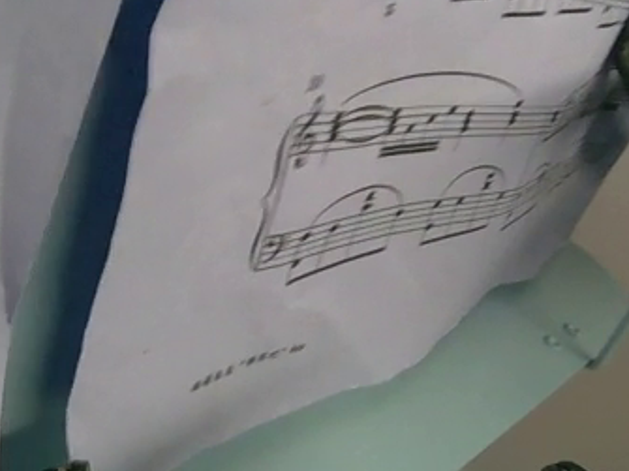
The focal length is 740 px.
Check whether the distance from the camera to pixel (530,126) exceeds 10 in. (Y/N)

N

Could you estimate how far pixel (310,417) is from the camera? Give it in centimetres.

Somewhere near 15.0 cm.

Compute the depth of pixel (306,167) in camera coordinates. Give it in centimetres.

About 10.4 cm.

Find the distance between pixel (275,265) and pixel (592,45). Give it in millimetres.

They're about 92 mm apart.

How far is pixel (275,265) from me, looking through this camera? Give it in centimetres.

It's roughly 11.1 cm from the lens.

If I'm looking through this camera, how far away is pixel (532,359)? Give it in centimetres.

20.3 cm, roughly.

